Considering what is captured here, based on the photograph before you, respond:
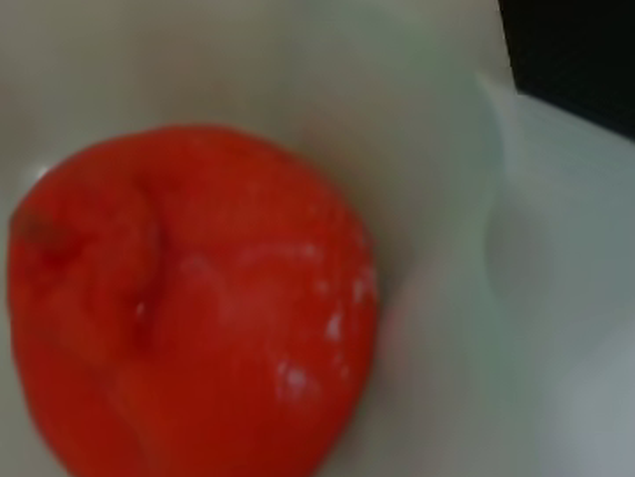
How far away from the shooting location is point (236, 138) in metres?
0.237

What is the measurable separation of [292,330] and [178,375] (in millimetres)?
25

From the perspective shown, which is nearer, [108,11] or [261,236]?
[261,236]

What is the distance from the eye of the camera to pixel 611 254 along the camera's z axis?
9.85 inches

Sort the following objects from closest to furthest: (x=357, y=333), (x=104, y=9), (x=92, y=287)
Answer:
(x=92, y=287) < (x=357, y=333) < (x=104, y=9)

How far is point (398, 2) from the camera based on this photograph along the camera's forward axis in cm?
29.3

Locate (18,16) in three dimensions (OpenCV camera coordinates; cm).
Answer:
(-7.3, -5.5, 26.9)

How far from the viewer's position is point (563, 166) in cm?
26.2

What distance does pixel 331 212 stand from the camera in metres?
0.236

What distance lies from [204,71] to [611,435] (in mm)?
130

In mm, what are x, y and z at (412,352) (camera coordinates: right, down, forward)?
(20, 24, 228)

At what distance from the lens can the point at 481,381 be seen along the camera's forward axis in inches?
8.11

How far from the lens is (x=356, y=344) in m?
0.230

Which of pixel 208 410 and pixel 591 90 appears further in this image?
pixel 591 90

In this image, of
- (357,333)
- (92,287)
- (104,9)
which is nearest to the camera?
(92,287)

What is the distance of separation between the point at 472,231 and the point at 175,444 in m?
0.072

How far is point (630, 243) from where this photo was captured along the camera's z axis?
25.0 cm

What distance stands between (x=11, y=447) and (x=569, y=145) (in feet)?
0.514

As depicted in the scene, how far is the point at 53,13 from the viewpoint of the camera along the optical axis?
26.7 cm

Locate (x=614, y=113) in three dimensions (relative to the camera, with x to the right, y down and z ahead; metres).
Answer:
(0.071, -0.030, 0.250)

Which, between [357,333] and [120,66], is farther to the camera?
[120,66]

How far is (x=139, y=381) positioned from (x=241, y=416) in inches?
0.84

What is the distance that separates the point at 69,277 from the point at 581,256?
119 millimetres
